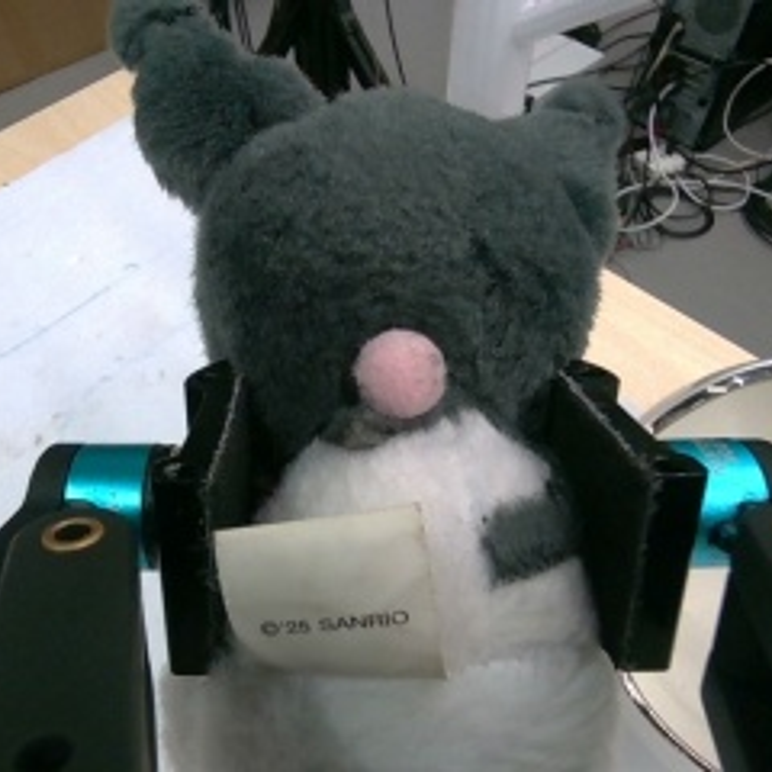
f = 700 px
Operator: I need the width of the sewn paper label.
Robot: approximately 2.0 cm
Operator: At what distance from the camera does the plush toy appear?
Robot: approximately 7.9 cm
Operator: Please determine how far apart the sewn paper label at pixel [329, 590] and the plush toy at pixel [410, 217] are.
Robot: approximately 4.2 cm
